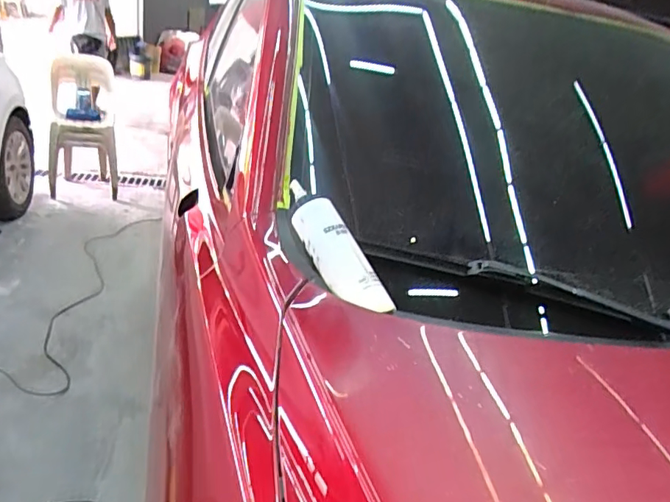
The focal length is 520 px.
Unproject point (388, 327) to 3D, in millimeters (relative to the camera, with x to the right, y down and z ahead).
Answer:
(55, 79, 535)

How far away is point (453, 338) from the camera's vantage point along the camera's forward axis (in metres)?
0.530

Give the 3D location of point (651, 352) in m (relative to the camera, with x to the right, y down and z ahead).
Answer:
(0.338, 0.109, 0.556)

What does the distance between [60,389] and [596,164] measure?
1859 mm

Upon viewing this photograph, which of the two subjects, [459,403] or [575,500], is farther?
[459,403]

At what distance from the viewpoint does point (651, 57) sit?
107.6 centimetres

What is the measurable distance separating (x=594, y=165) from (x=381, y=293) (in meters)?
0.502

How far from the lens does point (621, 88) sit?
1098mm

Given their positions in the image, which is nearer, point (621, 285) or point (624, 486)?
point (624, 486)

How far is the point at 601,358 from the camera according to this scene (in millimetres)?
534

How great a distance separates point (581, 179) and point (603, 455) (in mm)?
517

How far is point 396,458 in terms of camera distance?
15.69 inches

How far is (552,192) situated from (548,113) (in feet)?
0.665

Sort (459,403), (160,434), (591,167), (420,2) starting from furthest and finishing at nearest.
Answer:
(160,434) → (420,2) → (591,167) → (459,403)

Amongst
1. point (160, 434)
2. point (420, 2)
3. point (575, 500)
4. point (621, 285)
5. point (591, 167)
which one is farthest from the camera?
point (160, 434)

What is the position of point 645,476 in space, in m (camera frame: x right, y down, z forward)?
(0.245, 0.178, 0.411)

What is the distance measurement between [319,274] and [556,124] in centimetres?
55.4

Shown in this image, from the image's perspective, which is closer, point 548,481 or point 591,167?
point 548,481

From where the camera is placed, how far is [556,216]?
0.766 m

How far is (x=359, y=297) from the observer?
578 millimetres

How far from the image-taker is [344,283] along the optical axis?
1.943 ft

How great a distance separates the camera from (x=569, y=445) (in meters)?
0.426

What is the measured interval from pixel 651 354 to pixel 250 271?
47.0 centimetres
